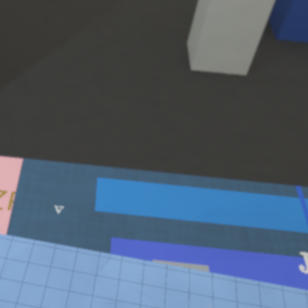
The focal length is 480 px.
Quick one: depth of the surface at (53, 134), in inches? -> 64.9 in.
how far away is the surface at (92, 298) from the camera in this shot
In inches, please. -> 11.1 in.
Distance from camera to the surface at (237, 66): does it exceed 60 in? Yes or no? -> Yes.
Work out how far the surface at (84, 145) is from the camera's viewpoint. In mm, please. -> 1637 mm.
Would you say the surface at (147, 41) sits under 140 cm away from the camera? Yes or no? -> No.
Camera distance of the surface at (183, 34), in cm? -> 225.8 cm.
